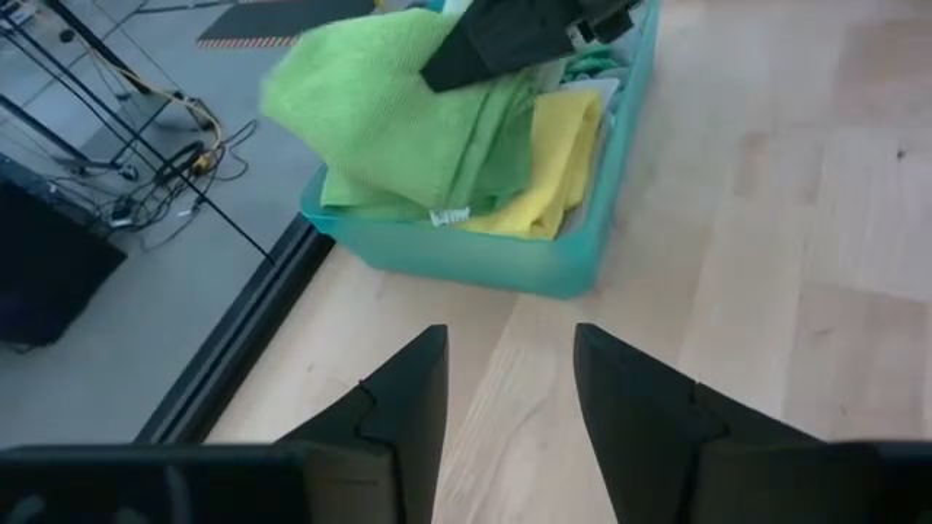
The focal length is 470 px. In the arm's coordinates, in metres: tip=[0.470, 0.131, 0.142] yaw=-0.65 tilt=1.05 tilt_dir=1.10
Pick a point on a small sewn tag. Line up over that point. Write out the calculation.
Small sewn tag: at (444, 217)
Where the gripper would land: (583, 493)
Error right in the picture: about -0.048 m
Error up in the picture: about 0.124 m
Picture right, in the arm's axes = (cos(yaw), sin(yaw)) = (cos(-0.65), sin(-0.65)) = (0.796, -0.605)
Picture up, in the arm's axes = (-sin(yaw), cos(yaw)) = (0.605, 0.796)
Move = error right * picture right + error up * picture up = -0.048 * (0.796, -0.605) + 0.124 * (0.605, 0.796) = (0.037, 0.128) m
Target = tip + move = (0.470, 0.131) + (0.037, 0.128) = (0.507, 0.259) m
Length of the move = sqrt(0.037^2 + 0.128^2) = 0.133 m
Lined up already (within 0.02 m)? 0.133 >= 0.02, so no
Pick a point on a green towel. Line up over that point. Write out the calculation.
Green towel: at (423, 150)
Where the gripper would land: (583, 493)
Error right in the picture: about -0.050 m
Error up in the picture: about 0.147 m
Picture right, in the arm's axes = (cos(yaw), sin(yaw)) = (cos(-0.65), sin(-0.65)) = (0.796, -0.605)
Picture up, in the arm's axes = (-sin(yaw), cos(yaw)) = (0.605, 0.796)
Move = error right * picture right + error up * picture up = -0.050 * (0.796, -0.605) + 0.147 * (0.605, 0.796) = (0.049, 0.147) m
Target = tip + move = (0.470, 0.131) + (0.049, 0.147) = (0.519, 0.278) m
Length of the move = sqrt(0.049^2 + 0.147^2) = 0.155 m
Lined up already (within 0.02 m)? 0.155 >= 0.02, so no
